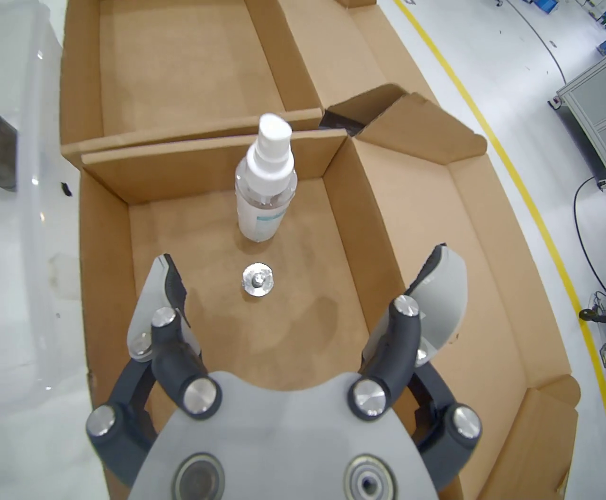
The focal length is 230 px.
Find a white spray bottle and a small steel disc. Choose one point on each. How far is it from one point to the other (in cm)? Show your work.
White spray bottle: at (266, 176), depth ≈ 12.2 cm
Small steel disc: at (257, 276), depth ≈ 21.3 cm
Difference in the image plane ≈ 7.1 cm
Depth difference = 21.3 - 12.2 = 9.1 cm
Straight-line distance = sqrt(difference in the image plane^2 + depth difference^2) = sqrt(7.1^2 + 9.1^2) = 11.5 cm
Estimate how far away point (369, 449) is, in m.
0.048
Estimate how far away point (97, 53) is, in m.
0.248
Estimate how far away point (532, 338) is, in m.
0.260
